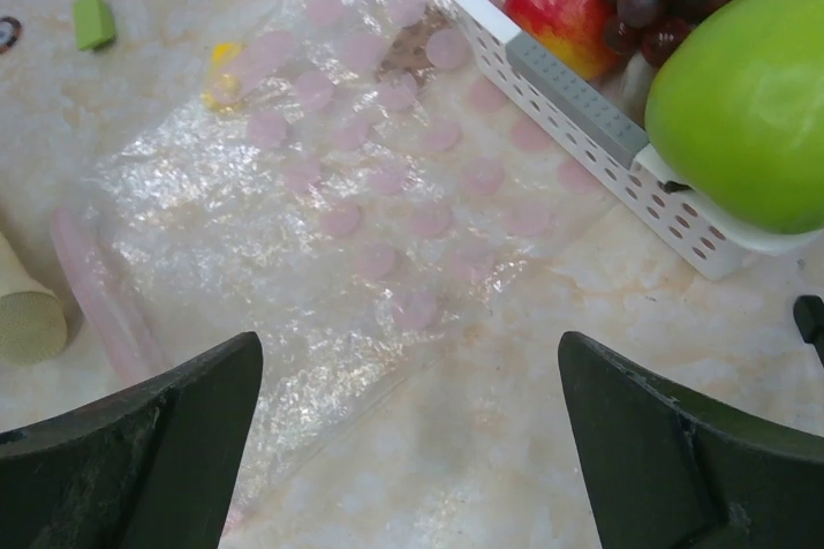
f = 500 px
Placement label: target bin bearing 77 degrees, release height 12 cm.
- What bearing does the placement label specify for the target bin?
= 77 degrees
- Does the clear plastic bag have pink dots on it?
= Yes, it does.
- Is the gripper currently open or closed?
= It is open.
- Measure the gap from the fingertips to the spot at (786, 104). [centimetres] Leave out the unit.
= 12.8
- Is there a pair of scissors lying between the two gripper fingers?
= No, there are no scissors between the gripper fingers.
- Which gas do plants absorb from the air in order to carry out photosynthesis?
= Plants absorb carbon dioxide from the air for photosynthesis.
